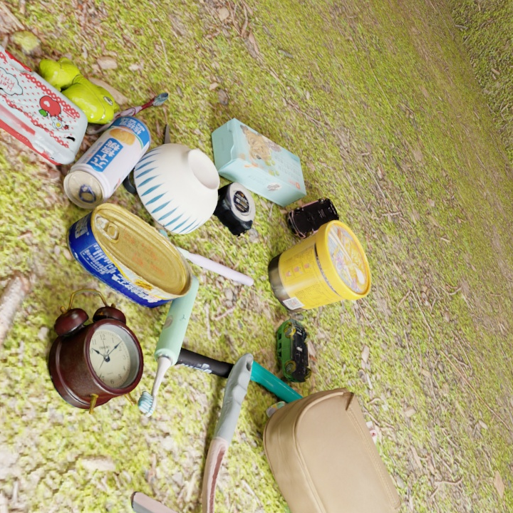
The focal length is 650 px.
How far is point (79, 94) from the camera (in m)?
0.762
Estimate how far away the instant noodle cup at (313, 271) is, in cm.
96.6
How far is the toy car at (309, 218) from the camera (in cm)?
110.8
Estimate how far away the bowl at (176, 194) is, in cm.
81.9
